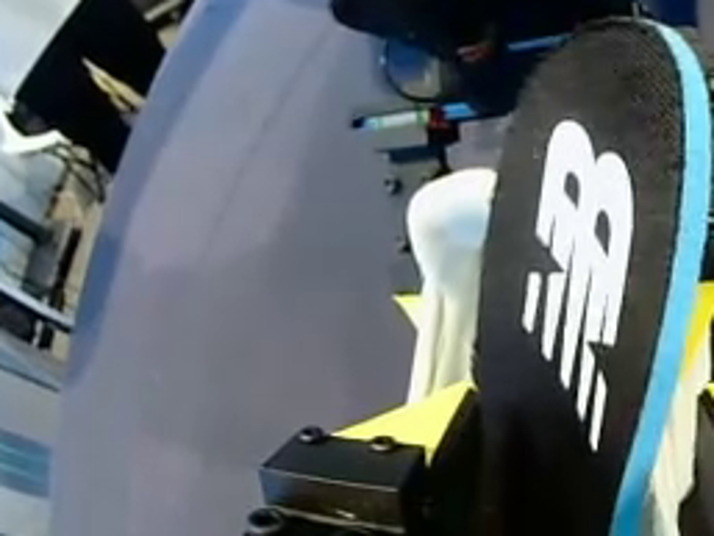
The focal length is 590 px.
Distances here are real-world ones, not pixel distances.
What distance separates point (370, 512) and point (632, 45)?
0.084 metres

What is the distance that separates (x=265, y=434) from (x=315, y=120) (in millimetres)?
200

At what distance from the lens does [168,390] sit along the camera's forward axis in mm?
373

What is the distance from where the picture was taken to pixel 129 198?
1.672 feet

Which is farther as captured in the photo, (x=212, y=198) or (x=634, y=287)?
(x=212, y=198)

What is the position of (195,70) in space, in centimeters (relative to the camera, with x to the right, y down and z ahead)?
(-16.8, -17.7, 53.7)

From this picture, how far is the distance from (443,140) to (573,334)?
0.120m

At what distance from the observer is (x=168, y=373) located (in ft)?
1.243

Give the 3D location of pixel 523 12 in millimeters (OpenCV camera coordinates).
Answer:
(36, -60, 123)

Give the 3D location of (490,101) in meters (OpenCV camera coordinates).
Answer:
(0.042, -0.053, 0.178)

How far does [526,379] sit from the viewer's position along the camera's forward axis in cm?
10.9

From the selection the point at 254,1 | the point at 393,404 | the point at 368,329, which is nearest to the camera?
the point at 393,404

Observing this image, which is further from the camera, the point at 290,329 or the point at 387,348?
the point at 290,329

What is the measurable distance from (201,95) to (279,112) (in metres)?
0.132

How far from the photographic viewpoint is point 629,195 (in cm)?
7.9

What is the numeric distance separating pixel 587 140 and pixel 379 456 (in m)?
0.064

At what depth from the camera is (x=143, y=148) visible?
53.4 centimetres

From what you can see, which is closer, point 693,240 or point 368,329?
point 693,240

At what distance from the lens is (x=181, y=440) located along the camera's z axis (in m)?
0.349

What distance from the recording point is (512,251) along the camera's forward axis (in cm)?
11.6

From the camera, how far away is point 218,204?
0.414 metres

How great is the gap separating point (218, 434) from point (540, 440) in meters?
0.264

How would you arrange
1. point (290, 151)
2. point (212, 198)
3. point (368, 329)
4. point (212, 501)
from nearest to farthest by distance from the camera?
point (368, 329)
point (212, 501)
point (290, 151)
point (212, 198)
